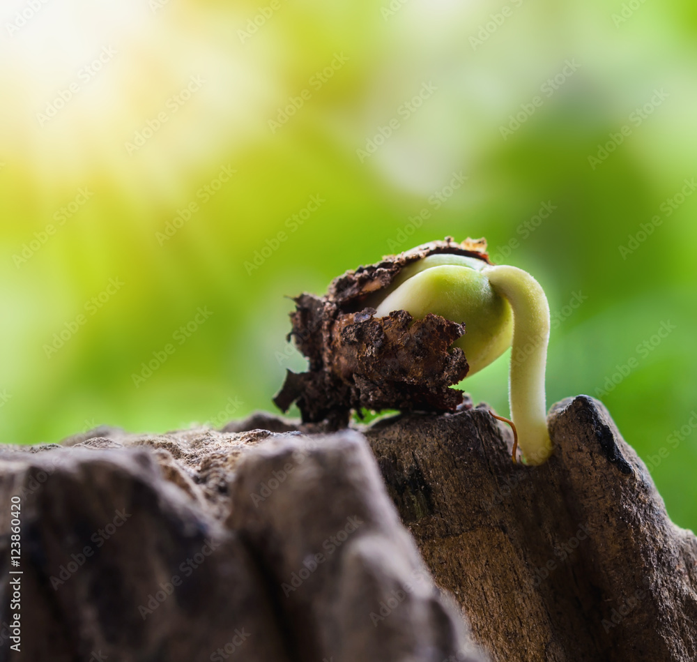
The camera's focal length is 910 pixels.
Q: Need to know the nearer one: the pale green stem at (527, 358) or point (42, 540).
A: point (42, 540)
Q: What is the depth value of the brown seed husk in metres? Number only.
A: 0.098
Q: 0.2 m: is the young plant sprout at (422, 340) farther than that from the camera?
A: no
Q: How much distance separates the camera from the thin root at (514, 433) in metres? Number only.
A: 0.102
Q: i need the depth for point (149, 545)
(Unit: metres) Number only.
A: 0.071
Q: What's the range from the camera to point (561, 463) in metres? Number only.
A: 0.100
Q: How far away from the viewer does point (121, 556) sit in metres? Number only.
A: 0.071
